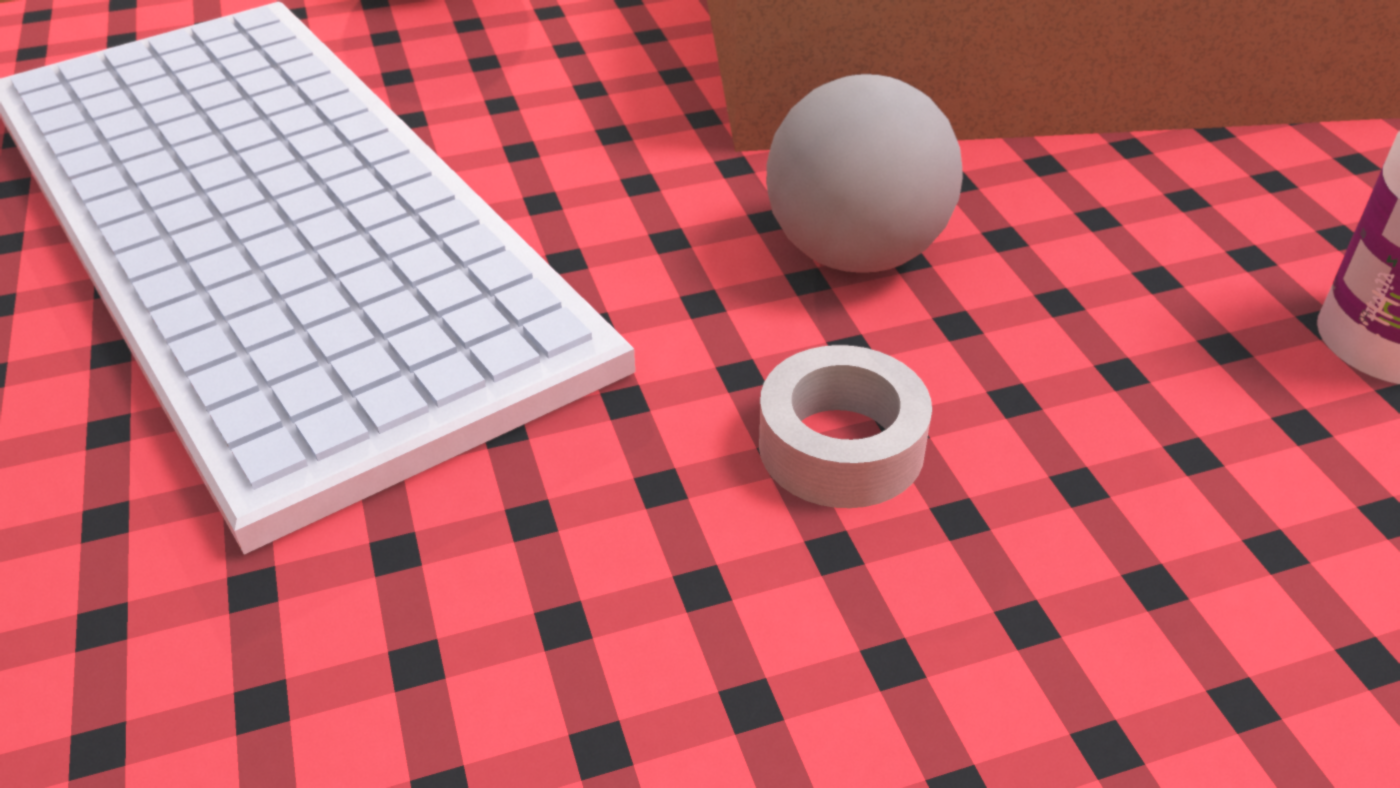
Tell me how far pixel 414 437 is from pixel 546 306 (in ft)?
0.22

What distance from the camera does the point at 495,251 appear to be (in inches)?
16.58

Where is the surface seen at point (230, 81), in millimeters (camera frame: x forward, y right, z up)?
(513, -196, 131)

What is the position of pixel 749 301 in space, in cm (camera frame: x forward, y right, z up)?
(42.5, 1.7, 3.2)

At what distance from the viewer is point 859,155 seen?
38.9 centimetres

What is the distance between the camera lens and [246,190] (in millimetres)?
448

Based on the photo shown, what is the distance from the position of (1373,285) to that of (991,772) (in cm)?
20.6

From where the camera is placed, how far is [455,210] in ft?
1.44

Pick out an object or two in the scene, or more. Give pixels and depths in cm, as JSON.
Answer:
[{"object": "ball", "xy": [864, 173], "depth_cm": 38.9}]

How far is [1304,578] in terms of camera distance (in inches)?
13.20

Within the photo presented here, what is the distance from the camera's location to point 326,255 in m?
0.42

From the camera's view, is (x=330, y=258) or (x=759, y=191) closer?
(x=330, y=258)

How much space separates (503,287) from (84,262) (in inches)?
5.88

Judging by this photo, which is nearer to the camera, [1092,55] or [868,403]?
[868,403]

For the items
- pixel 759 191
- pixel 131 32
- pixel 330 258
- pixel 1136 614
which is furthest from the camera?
pixel 131 32

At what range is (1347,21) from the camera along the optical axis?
0.48 m

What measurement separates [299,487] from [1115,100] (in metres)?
0.35

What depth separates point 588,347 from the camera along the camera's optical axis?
0.39 metres
